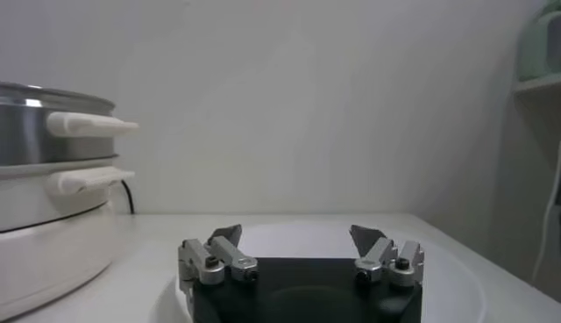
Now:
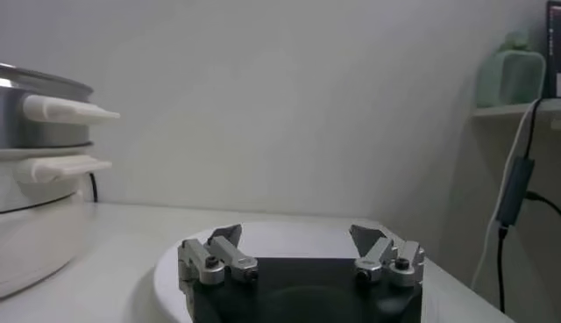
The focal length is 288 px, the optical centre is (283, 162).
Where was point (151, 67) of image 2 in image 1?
[171, 79]
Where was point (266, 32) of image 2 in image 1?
[280, 30]
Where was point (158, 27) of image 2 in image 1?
[175, 40]
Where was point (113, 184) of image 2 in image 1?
[146, 195]
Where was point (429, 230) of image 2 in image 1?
[475, 221]
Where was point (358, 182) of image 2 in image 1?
[390, 174]
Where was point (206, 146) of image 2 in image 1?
[230, 150]
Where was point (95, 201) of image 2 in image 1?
[132, 213]
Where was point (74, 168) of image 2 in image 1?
[98, 179]
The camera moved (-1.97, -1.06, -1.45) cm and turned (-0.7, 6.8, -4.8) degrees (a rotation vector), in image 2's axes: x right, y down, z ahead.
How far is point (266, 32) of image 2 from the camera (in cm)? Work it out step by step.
Same point in image 1: (280, 30)
Lens distortion: small
With the camera's turn undone = (280, 30) rotated by (0.7, -6.8, 4.8) degrees = (257, 24)
Parallax in x = 257 - 266 = -9 px, too small to triangulate
Depth ≈ 64.3 cm
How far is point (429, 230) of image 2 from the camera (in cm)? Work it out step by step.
Same point in image 1: (475, 221)
Lens distortion: small
With the camera's turn undone = (475, 221) rotated by (0.7, -6.8, 4.8) degrees = (424, 227)
Parallax in x = 424 - 429 = -5 px, too small to triangulate
Depth ≈ 78.2 cm
